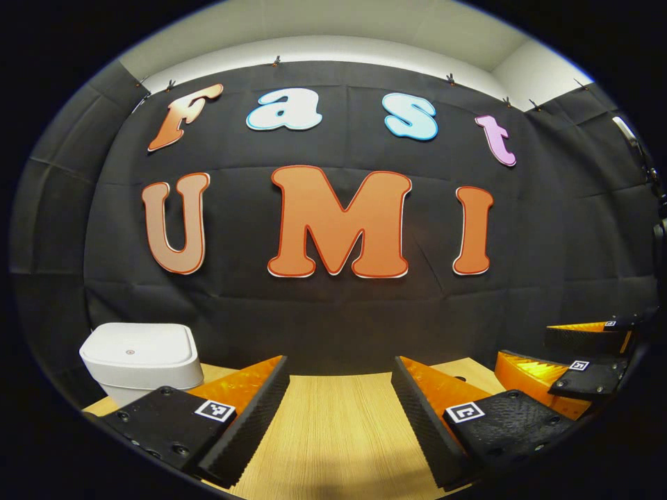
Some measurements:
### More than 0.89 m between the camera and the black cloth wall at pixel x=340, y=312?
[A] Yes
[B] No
B

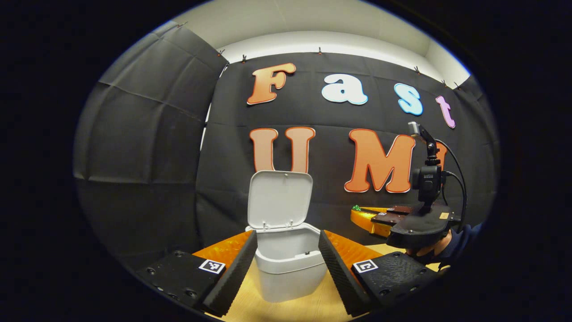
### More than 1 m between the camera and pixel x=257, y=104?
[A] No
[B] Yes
A

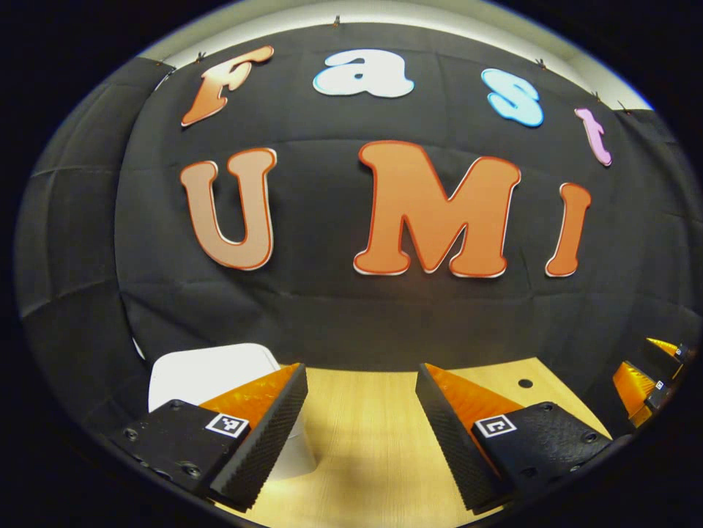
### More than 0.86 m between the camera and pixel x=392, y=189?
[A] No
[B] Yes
A

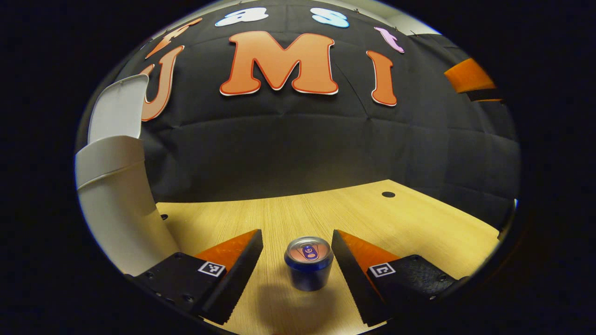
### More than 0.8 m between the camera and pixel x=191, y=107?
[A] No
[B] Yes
A

